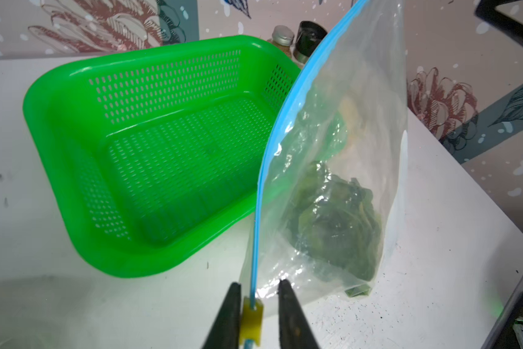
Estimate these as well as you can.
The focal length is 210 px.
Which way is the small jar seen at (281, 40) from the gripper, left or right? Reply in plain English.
Right, judging by the image.
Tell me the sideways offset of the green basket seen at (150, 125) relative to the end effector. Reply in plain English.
18.0 cm to the left to line up with the green basket.
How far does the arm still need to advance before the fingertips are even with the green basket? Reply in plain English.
28.5 cm ahead.
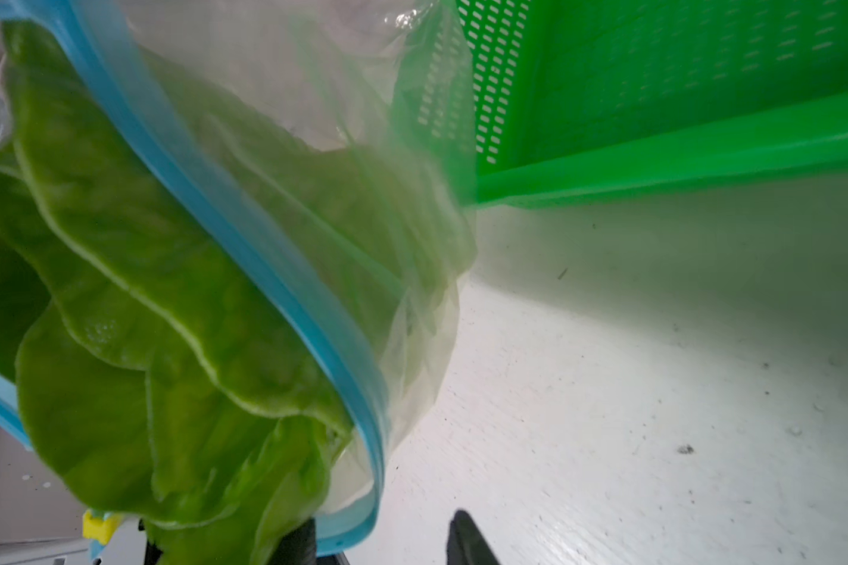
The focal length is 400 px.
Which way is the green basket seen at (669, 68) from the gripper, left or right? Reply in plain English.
Right, judging by the image.
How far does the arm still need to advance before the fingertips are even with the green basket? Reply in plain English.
19.9 cm ahead.
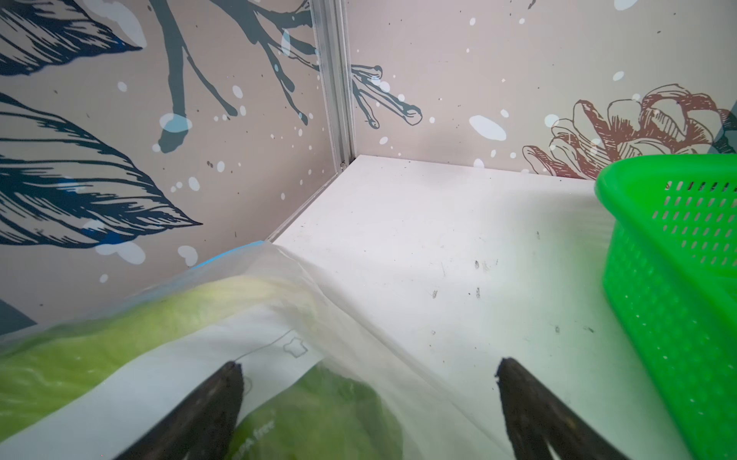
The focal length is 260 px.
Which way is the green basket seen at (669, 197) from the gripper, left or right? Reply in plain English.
Right, judging by the image.
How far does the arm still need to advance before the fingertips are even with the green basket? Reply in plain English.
13.6 cm ahead.
